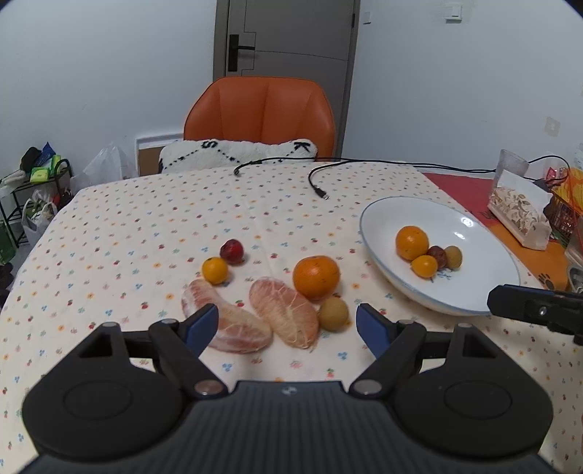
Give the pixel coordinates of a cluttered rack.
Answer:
[32,190]

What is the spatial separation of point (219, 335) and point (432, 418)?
0.17 metres

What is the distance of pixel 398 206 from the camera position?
336 millimetres

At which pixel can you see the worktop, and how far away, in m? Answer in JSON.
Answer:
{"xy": [145, 225], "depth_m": 0.316}

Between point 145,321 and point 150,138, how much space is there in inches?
62.08

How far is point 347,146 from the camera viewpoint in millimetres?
1750

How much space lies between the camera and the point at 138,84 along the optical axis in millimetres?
1200

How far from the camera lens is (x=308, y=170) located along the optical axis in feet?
1.61

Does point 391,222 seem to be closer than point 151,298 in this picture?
No

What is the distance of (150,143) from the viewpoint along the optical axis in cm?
140.5

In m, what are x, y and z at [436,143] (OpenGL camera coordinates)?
(0.646, 0.437, -1.006)

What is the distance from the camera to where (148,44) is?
42.27 inches

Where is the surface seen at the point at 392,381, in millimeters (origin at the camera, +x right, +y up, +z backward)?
(27, -36, -60)

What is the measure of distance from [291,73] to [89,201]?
1488mm

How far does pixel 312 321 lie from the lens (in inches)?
8.02

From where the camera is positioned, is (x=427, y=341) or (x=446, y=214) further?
(x=446, y=214)

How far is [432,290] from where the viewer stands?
0.828 ft

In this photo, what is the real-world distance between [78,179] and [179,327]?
1619mm

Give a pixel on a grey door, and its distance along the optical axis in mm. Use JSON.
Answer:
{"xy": [291, 54], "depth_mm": 1355}

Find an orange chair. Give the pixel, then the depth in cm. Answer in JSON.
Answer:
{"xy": [261, 112], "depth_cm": 81.1}

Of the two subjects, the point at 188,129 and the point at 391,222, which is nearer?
the point at 391,222
